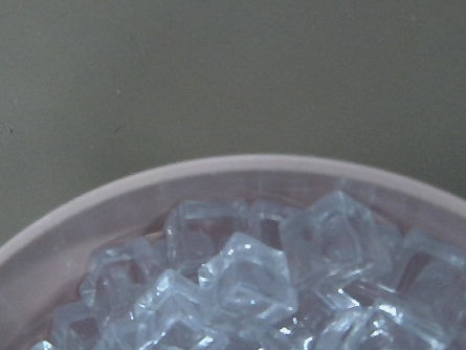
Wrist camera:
**Question:** The ice near (245, 281): how wide, in millimeters? Digits only.
**Answer:** 26

